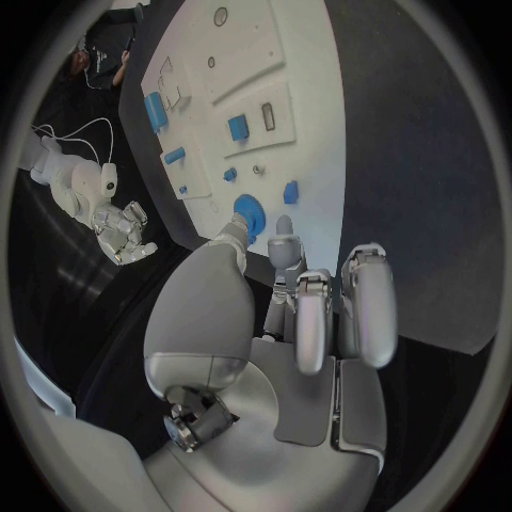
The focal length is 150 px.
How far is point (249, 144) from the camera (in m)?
0.164
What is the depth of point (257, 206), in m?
0.216
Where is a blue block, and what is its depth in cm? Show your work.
Location: (237, 125)
Edge pixels: (236, 117), (241, 139)
Size in the image = √((241 − 236)² + (139 − 117)²) = 23 px
True size ≈ 2.2 cm
Depth = focal length × true size / size in the image = 150 × 2.2 / 23 = 14.3 cm
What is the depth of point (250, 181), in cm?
20.8
